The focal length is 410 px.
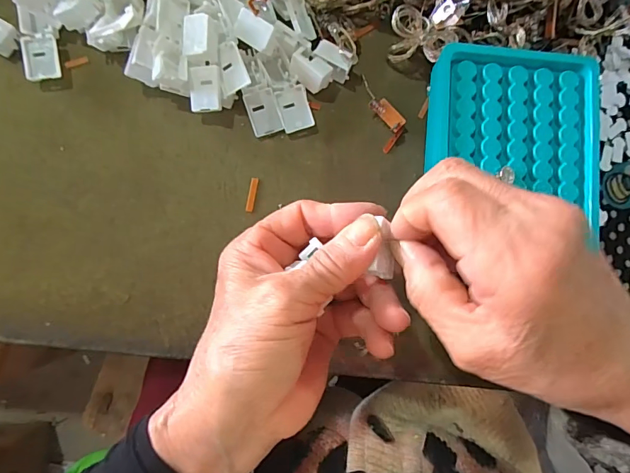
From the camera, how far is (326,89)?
0.275 m

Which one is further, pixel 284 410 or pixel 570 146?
pixel 570 146

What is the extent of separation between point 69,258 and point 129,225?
4.0 centimetres

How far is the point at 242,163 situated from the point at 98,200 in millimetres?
93

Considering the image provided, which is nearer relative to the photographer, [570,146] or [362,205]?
[362,205]

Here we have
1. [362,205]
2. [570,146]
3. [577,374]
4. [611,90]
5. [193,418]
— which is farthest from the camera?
[611,90]

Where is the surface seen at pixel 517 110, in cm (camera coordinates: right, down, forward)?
(12.0, -7.4, 24.4)

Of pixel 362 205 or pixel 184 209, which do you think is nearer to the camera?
pixel 362 205

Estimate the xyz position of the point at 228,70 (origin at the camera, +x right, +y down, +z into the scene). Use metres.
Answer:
(-0.054, -0.103, 0.256)

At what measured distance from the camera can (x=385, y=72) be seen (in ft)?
0.921

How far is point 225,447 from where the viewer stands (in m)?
0.177

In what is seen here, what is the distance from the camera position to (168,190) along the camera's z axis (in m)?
0.260

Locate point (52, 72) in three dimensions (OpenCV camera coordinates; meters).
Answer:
(-0.162, -0.101, 0.254)

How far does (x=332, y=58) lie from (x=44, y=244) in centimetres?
21.2

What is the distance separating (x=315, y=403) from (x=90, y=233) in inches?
6.76

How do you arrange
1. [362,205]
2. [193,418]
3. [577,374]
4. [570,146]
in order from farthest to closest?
[570,146]
[362,205]
[193,418]
[577,374]

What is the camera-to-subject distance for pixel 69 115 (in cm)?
26.2

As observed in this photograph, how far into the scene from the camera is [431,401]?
346 mm

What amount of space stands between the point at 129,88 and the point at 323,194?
0.470 ft

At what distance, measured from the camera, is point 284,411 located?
18.0cm

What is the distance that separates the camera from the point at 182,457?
0.582ft

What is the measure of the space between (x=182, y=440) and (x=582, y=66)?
0.975ft

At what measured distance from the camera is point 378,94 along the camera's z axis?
279 millimetres
